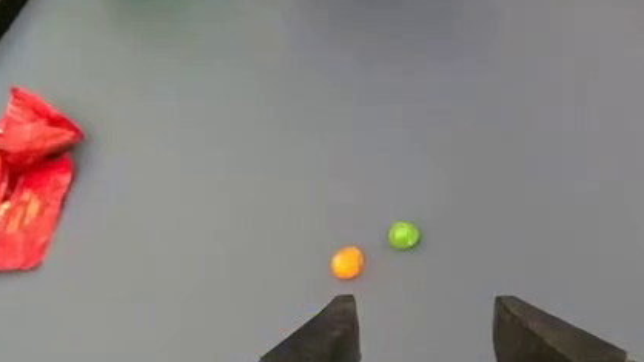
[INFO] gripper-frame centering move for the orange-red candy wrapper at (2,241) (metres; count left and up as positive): 0.241, -0.047
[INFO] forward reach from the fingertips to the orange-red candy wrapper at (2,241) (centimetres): 18.4
